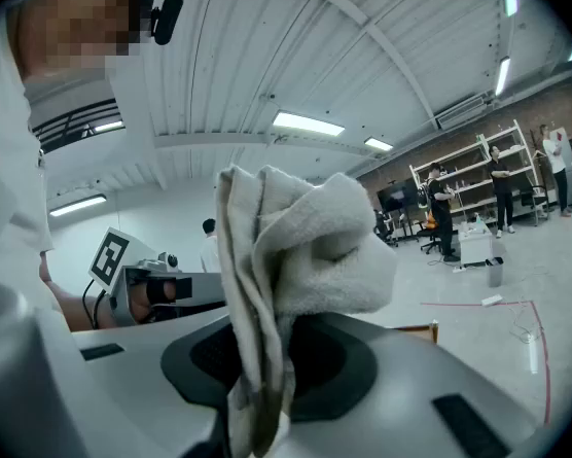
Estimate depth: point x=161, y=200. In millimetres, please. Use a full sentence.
Point x=161, y=200 lies at roughly 2373 millimetres from the camera.
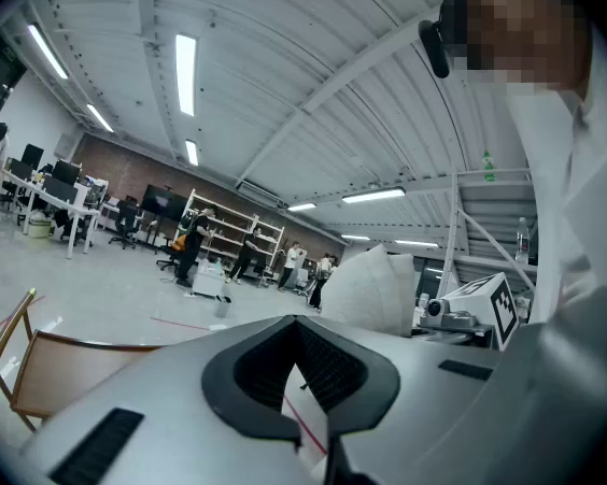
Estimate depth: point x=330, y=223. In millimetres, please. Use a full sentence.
Point x=330, y=223 lies at roughly 5373 millimetres from the camera.
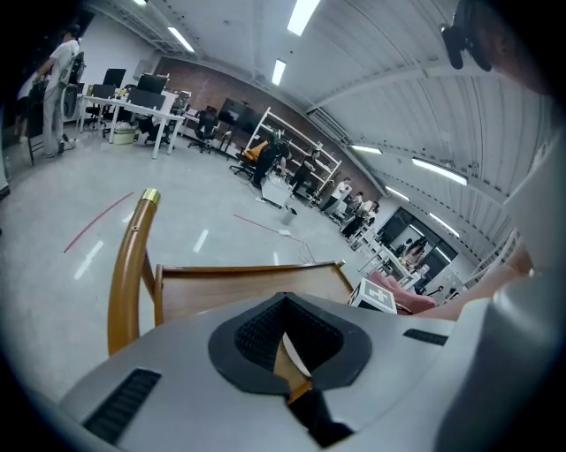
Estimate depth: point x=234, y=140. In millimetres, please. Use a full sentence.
Point x=234, y=140 lies at roughly 3692 millimetres from the camera.
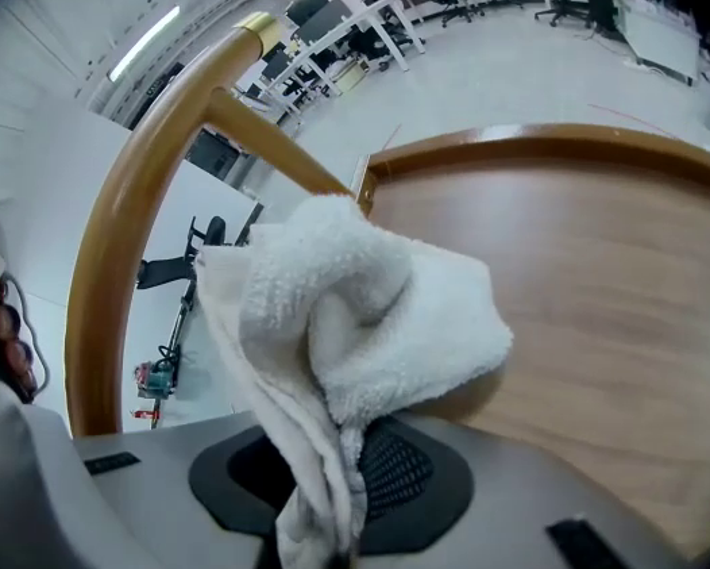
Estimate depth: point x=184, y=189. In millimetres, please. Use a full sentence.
Point x=184, y=189 lies at roughly 1545 millimetres from the camera.
